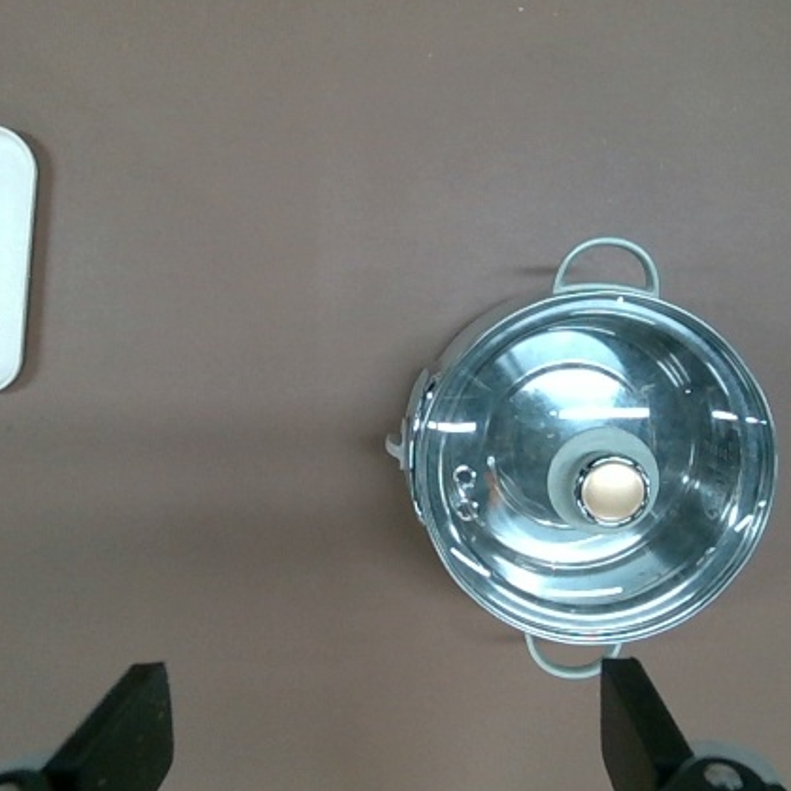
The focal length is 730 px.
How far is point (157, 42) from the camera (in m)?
0.584
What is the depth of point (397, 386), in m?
0.617
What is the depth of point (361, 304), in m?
0.609
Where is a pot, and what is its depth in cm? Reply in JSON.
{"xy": [584, 446], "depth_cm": 45.4}
